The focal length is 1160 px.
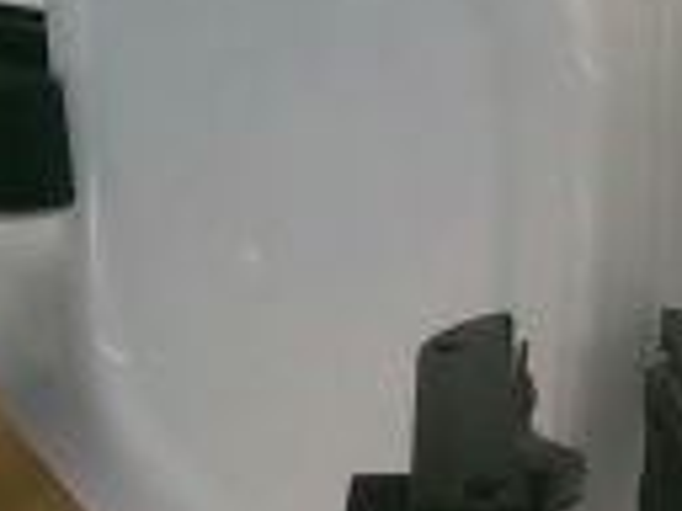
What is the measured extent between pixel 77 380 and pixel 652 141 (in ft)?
0.763

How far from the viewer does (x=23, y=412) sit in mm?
319

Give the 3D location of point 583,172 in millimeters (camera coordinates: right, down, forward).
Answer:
(22, -7, 102)

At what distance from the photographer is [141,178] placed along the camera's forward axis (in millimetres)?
193

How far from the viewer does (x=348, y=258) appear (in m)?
0.161

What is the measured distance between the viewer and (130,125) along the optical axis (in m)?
0.191

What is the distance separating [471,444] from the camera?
0.272ft

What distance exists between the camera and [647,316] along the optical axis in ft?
0.356

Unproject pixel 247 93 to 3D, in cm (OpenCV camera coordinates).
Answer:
(-1.2, -2.2, 16.8)

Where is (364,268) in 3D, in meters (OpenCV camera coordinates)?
(0.004, 0.002, 0.159)

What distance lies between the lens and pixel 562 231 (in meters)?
0.107

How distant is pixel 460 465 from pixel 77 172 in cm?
13.9

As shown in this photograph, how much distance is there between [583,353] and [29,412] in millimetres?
234

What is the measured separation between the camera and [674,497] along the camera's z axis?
0.086m

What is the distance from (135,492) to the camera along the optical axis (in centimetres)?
27.2
